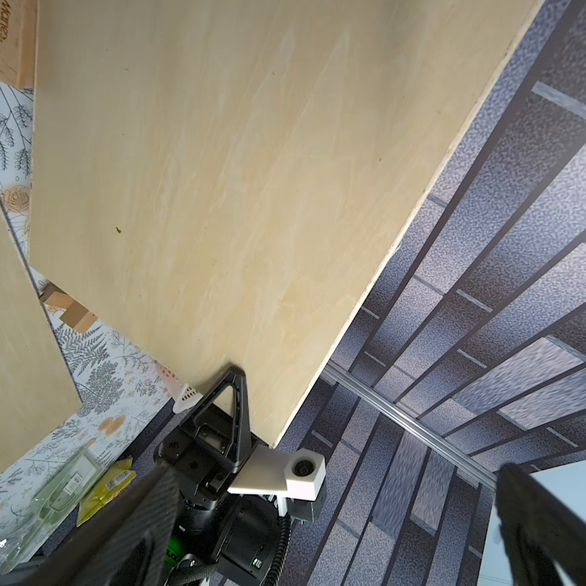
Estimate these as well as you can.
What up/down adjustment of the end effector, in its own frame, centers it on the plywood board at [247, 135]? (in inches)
Up: 3.0 inches.

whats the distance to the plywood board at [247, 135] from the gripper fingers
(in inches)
~7.6 inches.

